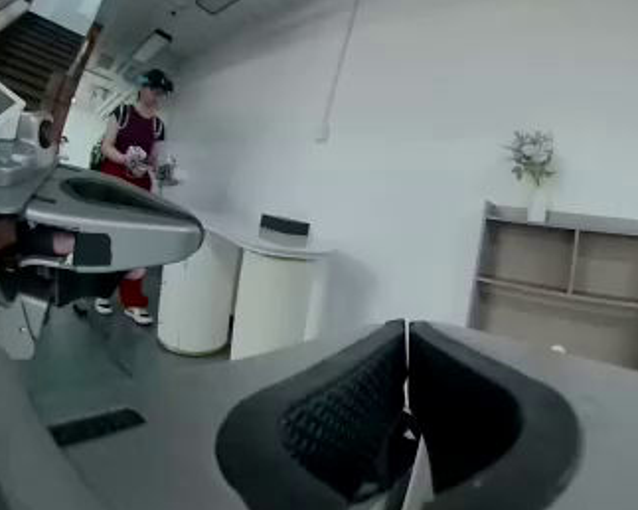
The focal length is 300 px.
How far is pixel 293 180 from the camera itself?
1.856 metres

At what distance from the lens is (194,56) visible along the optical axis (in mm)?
3465

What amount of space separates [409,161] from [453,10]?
2.929 ft

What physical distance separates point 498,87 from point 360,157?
783 millimetres

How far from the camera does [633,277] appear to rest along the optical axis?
2.249 ft

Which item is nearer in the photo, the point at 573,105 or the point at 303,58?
the point at 573,105

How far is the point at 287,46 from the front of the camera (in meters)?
2.045

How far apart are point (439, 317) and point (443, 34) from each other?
4.624 ft

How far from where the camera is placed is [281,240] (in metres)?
1.724

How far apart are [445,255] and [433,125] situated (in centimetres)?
61.2

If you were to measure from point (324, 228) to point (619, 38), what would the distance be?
1.728 m

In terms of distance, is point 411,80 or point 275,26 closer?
point 411,80

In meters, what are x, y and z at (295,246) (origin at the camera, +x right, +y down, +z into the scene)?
(-0.132, -0.047, 1.712)

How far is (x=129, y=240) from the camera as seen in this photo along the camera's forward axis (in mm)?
167

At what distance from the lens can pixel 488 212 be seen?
958 millimetres

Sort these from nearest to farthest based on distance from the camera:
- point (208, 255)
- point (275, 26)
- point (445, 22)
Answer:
point (445, 22) < point (208, 255) < point (275, 26)

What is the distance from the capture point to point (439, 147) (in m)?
1.199

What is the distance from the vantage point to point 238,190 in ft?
7.491

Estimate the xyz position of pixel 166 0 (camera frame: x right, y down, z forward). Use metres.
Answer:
(-1.776, -2.430, 2.376)

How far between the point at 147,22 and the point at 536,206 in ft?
14.287

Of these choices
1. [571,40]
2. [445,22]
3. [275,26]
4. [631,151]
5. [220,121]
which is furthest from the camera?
[220,121]

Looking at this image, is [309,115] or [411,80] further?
[309,115]

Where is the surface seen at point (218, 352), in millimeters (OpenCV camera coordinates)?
(-624, 605, 1915)
